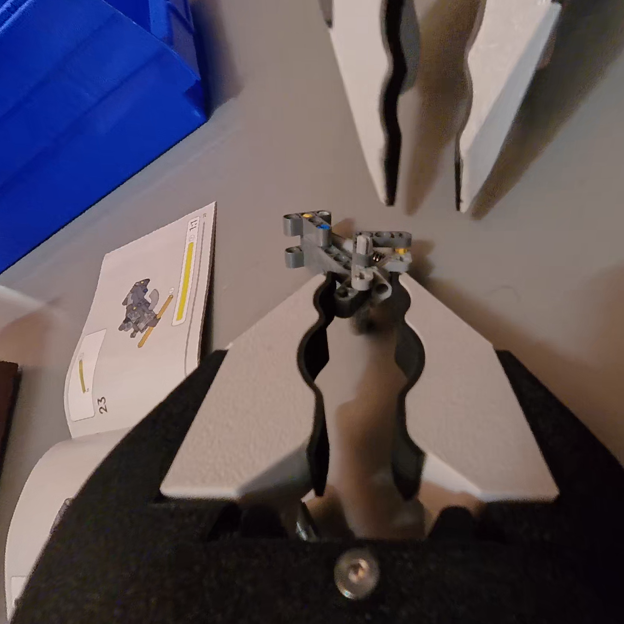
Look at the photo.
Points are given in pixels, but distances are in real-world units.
distance from the point at (562,279) to the point at (123,49) is roughly 0.270 m
distance from the point at (325,525) to the point at (20,2) is roughly 0.494 m
distance from the point at (360,445) to the point at (74,0) is roughly 0.265 m
